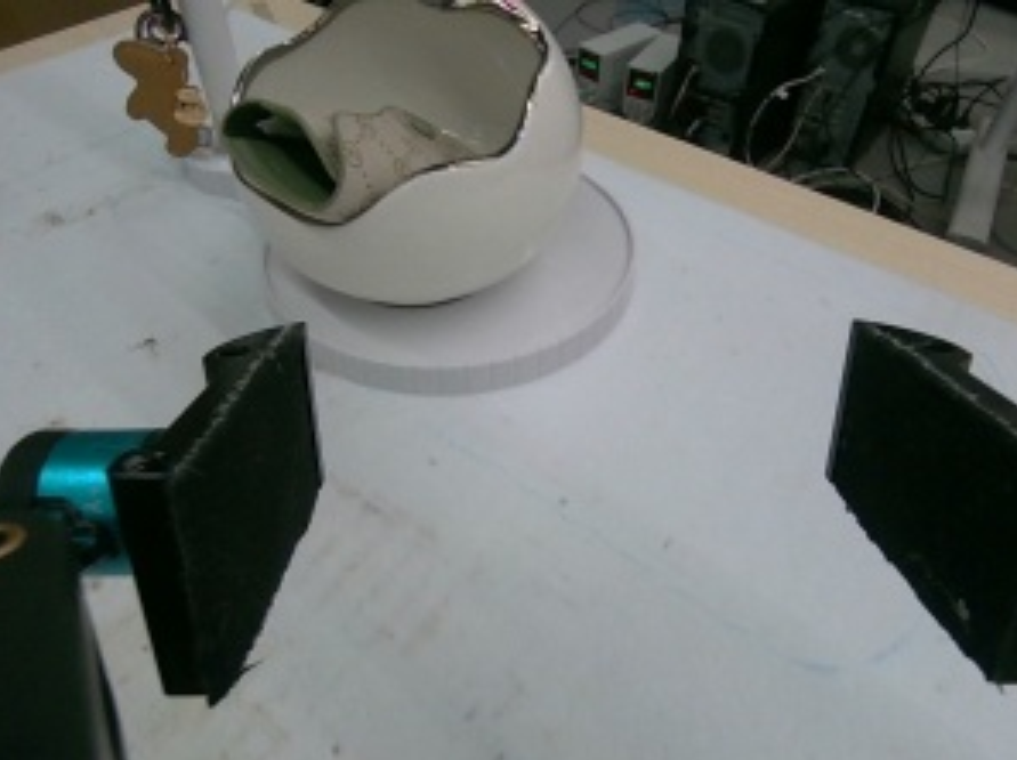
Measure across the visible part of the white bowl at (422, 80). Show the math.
Real size ≈ 13.0 cm
Edges: (231, 152), (580, 152)
Size in pixels = 580 - 231 = 349 px
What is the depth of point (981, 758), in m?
0.202
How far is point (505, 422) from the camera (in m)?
0.283
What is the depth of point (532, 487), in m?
0.263
